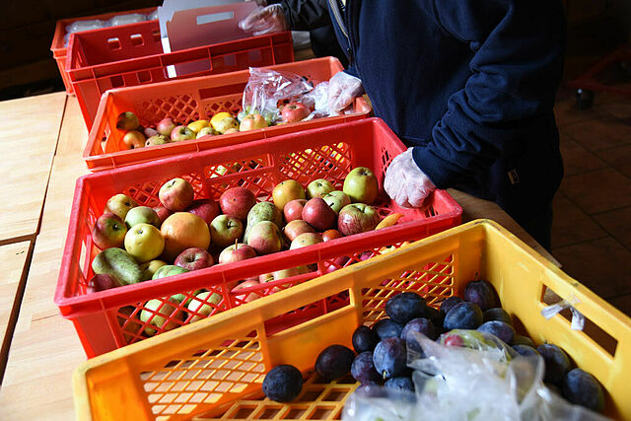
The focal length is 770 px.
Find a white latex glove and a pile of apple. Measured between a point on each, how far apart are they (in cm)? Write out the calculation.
White latex glove: at (407, 181), depth ≈ 107.7 cm
Pile of apple: at (222, 235), depth ≈ 117.1 cm
Offset across the image ≈ 28.0 cm
Depth offset = 117.1 − 107.7 = 9.4 cm
Straight-line distance = √(offset across the image² + depth offset²) = √(28.0² + 9.4²) = 29.5 cm
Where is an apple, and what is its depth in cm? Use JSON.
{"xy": [144, 243], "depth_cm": 110.9}
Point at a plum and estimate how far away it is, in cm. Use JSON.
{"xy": [583, 389], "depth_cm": 81.3}
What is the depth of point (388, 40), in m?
1.13
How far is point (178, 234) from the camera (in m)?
1.14
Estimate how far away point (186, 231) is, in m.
1.14
